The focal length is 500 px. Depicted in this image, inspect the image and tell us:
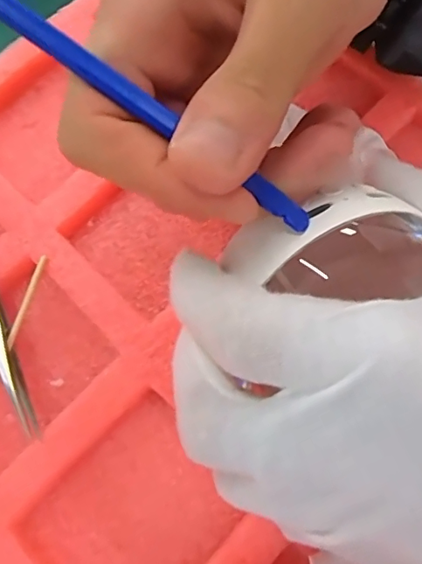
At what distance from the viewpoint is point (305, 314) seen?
0.114m

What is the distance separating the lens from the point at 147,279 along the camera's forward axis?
204mm

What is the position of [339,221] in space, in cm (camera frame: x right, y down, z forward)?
(3.4, -1.6, 12.9)

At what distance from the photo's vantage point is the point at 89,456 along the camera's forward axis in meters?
0.188

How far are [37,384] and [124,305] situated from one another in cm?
4.4

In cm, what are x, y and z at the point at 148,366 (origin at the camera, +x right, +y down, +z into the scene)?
(-2.2, 3.0, 18.4)

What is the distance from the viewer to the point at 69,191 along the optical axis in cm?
20.4

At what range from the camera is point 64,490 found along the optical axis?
18.6cm

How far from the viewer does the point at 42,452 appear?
0.592 feet

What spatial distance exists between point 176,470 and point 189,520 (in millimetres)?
17

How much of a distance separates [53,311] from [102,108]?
0.355ft

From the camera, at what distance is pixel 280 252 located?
130 mm

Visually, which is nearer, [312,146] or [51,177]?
[312,146]

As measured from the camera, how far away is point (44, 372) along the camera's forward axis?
196mm

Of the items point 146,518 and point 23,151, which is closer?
point 146,518

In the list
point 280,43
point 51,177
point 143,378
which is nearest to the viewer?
point 280,43

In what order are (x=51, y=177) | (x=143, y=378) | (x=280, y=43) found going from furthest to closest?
(x=51, y=177), (x=143, y=378), (x=280, y=43)

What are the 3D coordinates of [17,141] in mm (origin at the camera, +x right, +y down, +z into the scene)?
(-87, -64, 222)

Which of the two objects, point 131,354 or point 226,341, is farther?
point 131,354

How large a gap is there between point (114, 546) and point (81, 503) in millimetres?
18

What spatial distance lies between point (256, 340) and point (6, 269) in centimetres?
12.4

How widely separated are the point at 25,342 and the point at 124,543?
0.265 feet

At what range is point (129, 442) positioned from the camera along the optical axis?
0.190 metres
